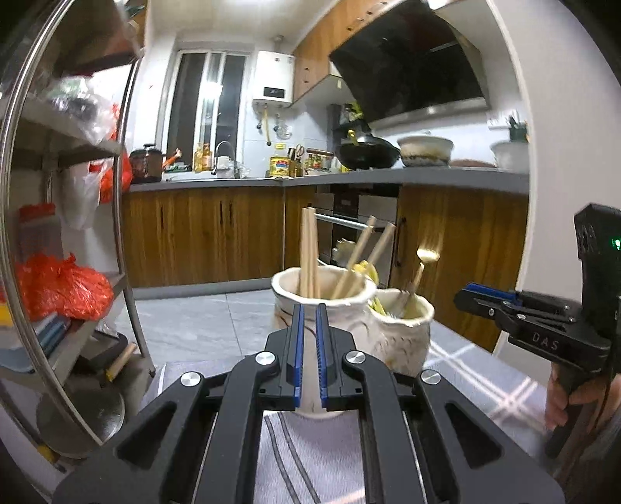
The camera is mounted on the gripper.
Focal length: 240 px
Q: Depth of the striped grey cloth seen at [311, 458] from the viewer?
A: 14.6 cm
Q: Depth of the taller jar seen at [346, 318] from the viewer?
A: 16.6 cm
Q: Depth of the spot at pixel [165, 228] from the viewer?
A: 133.3 cm
